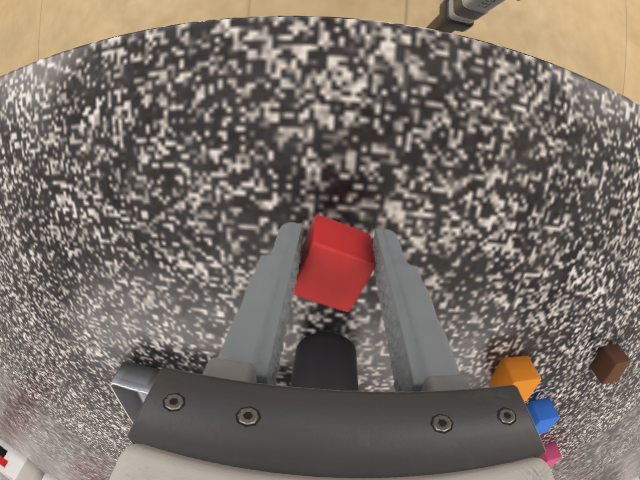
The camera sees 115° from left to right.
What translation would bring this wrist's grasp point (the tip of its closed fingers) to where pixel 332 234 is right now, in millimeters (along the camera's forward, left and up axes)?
(-11, 3, 3)

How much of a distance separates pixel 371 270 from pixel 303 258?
3.3 centimetres

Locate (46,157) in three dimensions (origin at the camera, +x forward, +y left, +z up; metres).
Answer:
(0.185, 0.220, 0.066)

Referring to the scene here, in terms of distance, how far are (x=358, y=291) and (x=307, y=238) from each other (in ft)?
0.125

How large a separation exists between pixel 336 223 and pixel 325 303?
0.043 m

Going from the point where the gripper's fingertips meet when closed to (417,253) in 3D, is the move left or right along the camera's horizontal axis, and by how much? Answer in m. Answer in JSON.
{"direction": "right", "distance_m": 0.056}

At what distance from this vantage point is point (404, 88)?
163mm

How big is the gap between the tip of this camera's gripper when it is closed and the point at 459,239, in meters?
0.091

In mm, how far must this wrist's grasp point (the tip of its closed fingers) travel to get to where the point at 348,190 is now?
39

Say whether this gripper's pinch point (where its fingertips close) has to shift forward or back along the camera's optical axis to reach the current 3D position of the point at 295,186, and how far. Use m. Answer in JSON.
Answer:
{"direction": "forward", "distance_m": 0.023}

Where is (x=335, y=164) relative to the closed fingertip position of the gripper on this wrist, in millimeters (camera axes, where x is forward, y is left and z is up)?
(16, 0, 45)

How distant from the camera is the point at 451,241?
7.95 inches

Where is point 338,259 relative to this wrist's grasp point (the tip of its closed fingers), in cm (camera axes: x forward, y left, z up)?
(-2.1, 0.1, -0.9)

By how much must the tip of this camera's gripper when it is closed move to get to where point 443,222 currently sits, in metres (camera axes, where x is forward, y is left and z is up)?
(0.029, -0.071, 0.012)

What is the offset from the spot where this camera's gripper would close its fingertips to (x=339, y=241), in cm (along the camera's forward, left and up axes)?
(-1.5, 0.0, 0.0)

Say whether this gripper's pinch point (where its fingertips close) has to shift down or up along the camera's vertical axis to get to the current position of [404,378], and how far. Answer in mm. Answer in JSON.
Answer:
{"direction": "down", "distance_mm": 39}

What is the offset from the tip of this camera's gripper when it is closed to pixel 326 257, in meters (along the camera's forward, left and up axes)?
(-0.021, 0.006, -0.008)

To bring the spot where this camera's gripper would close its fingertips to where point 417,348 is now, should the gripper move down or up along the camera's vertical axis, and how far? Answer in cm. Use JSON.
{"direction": "down", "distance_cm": 3.1}

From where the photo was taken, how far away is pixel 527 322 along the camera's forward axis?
231 millimetres

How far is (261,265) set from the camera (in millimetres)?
123
